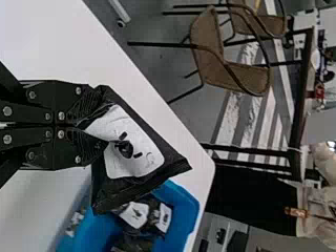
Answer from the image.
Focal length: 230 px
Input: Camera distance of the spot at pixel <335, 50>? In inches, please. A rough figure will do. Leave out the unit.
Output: 316
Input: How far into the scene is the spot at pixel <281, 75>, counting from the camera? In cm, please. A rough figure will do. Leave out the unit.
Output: 535
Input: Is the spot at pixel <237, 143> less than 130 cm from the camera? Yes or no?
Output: No.
